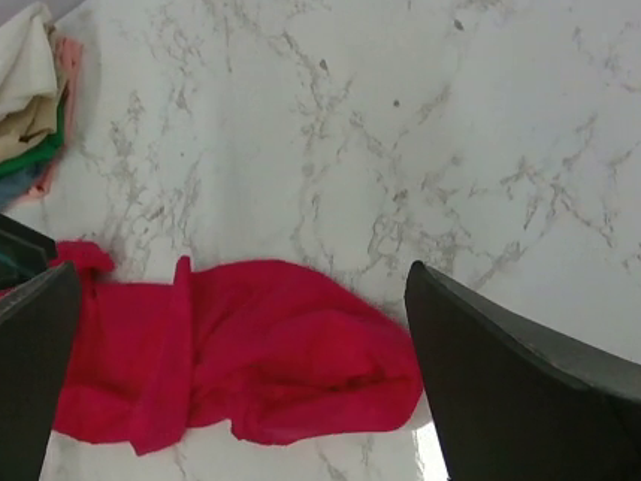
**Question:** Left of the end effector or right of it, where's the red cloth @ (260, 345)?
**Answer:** Should be right.

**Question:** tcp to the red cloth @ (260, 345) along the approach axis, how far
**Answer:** About 13.2 centimeters, forward only.

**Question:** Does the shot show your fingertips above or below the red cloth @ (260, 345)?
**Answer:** In the shot, the fingertips are above the red cloth @ (260, 345).

